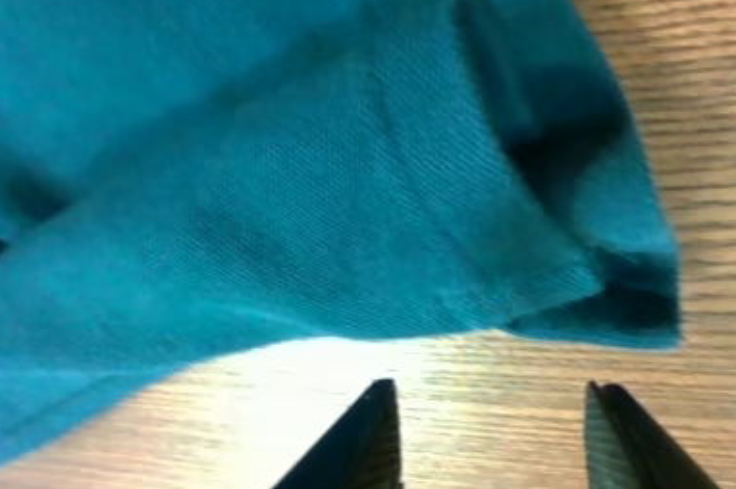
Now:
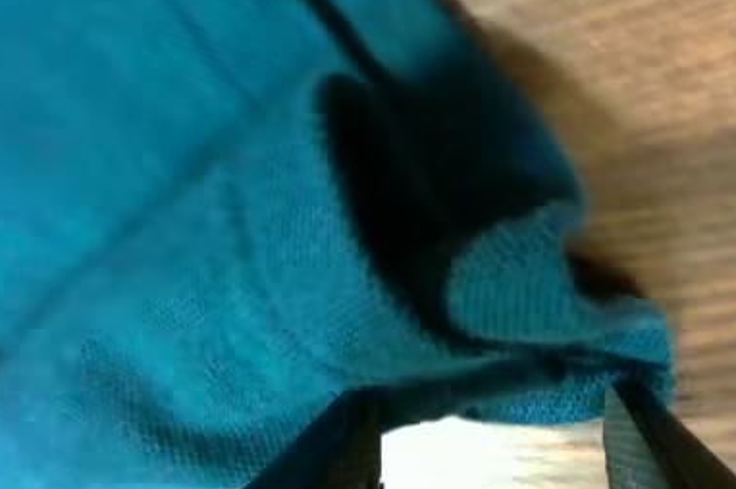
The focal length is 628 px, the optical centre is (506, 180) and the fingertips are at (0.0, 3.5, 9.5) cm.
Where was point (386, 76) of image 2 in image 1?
out of view
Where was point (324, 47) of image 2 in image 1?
out of view
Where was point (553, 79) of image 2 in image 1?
[605, 1]
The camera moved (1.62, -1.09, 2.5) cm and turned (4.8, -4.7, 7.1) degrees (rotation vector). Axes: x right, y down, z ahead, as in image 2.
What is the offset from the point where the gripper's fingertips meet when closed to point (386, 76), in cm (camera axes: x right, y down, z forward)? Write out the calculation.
Same point in image 1: out of view, so can't triangulate
Depth ≈ 9.0 cm
Right of the camera = (x - centre x) × depth / focal length = (386 - 506) × 9.0 / 628 = -1.7 cm
Down from the camera = (y - centre y) × depth / focal length = (76 - 180) × 9.0 / 628 = -1.5 cm
From the fingertips = (right, down, depth) - fingertips = (-1.7, -1.5, 9.0) - (0.0, 3.5, 9.5) = (-1.7, -5.0, -0.5) cm
Between the fingers? no
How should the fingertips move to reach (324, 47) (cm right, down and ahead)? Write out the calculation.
Same point in image 1: out of view, so can't triangulate
Depth ≈ 9.1 cm
Right of the camera = (x - centre x) × depth / focal length = (324 - 506) × 9.1 / 628 = -2.6 cm
Down from the camera = (y - centre y) × depth / focal length = (47 - 180) × 9.1 / 628 = -1.9 cm
From the fingertips = (right, down, depth) - fingertips = (-2.6, -1.9, 9.1) - (0.0, 3.5, 9.5) = (-2.6, -5.4, -0.4) cm
Between the fingers? no
